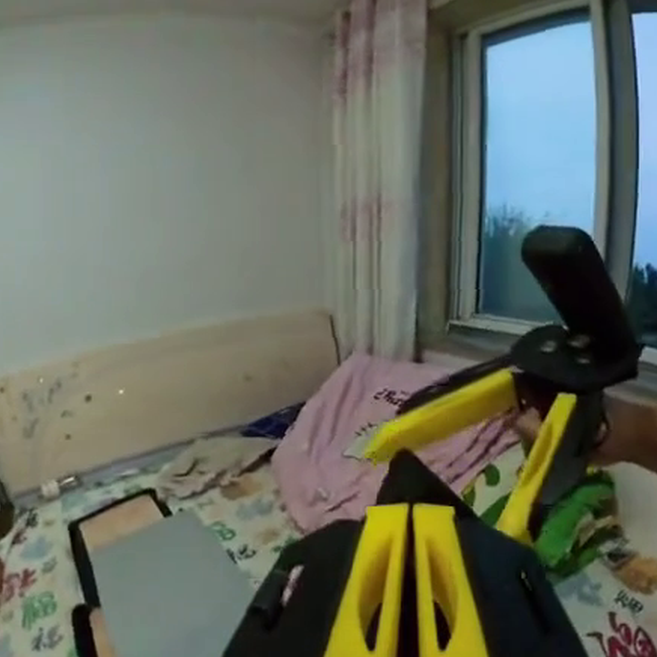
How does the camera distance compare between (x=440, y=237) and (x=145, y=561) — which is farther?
(x=440, y=237)

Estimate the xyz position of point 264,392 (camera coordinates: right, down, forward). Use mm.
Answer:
(-440, 419, 2908)

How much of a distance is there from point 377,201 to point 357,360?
95.6 cm

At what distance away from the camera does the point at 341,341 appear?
3.02 meters

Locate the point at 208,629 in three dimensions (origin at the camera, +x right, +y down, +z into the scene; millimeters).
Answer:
(-421, 882, 1066)

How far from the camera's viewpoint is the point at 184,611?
3.794ft

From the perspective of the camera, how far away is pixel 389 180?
2291 millimetres

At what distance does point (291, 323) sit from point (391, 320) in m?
0.95

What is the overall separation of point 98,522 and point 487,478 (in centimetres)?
185.4

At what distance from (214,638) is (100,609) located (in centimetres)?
52.0

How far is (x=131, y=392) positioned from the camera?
8.326 ft

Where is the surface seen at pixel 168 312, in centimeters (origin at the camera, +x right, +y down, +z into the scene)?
(-99.7, -14.7, 266.2)

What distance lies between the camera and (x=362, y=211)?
8.281 ft

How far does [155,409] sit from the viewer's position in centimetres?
259.1

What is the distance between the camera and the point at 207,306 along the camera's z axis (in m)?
2.77

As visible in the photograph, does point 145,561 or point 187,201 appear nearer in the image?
point 145,561

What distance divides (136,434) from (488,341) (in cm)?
215.3

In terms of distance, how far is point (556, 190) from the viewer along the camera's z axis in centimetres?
194.2

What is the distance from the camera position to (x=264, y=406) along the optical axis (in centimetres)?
289.7

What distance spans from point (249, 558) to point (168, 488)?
0.81 m
